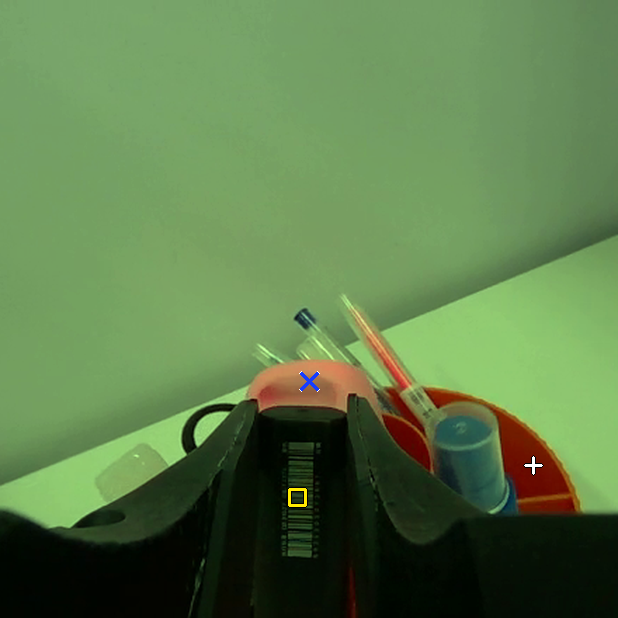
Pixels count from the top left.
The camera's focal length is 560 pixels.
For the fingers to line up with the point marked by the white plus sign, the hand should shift 8.2 cm right.
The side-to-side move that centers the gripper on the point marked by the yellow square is 0.1 cm left.
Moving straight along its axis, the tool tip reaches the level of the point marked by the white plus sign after 1.4 cm.
